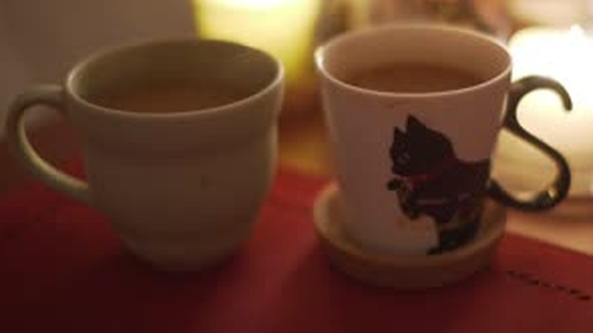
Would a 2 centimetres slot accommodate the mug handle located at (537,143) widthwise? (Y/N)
N
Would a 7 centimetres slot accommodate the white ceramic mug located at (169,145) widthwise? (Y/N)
N
